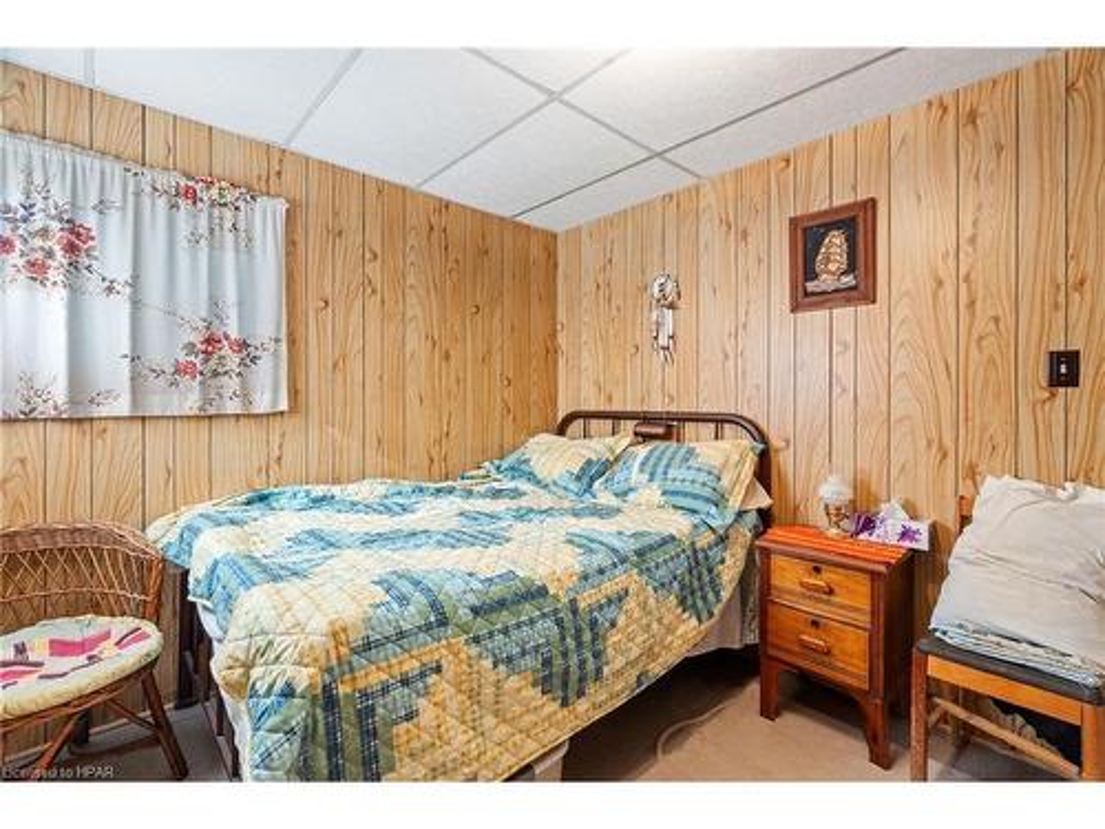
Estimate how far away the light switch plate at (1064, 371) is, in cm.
168.1
